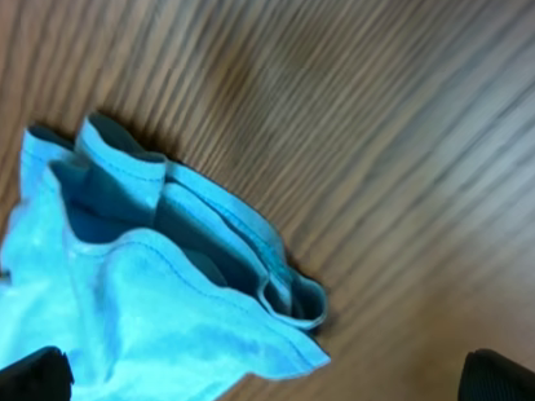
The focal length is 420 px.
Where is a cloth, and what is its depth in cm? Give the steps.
Pixel: (149, 282)
Edges: (0, 264), (271, 378)
Span in pixels = √((271 - 0)² + (378 - 264)²) = 294 px
Real span ≈ 14.2 cm
Depth = focal length · real span / span in pixels = 420 · 14.2 / 294 = 20.3 cm
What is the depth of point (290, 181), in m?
0.172
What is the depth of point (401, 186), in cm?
16.7
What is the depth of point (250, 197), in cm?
18.0
